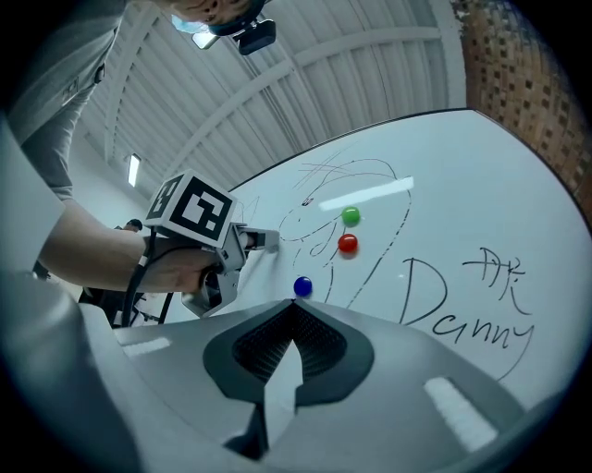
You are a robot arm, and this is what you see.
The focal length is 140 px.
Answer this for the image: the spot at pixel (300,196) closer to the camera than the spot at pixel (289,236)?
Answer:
no
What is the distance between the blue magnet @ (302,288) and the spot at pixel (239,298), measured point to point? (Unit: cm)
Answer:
15
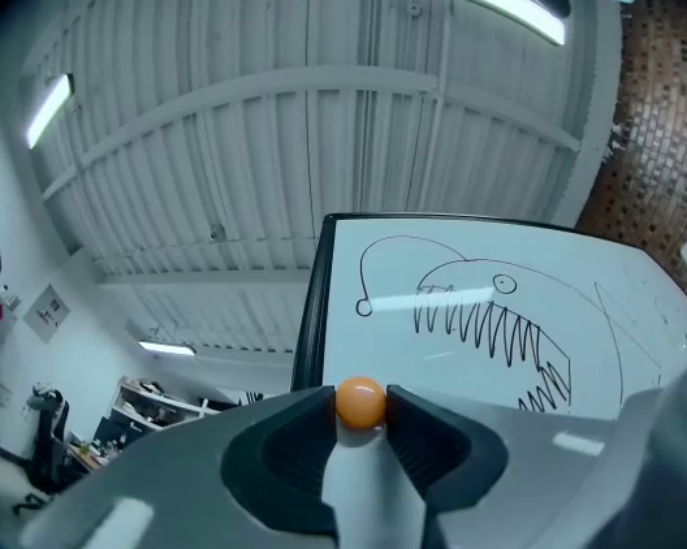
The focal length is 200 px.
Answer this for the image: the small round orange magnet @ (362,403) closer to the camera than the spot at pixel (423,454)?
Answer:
no
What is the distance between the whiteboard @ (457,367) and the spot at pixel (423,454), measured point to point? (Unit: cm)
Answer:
7
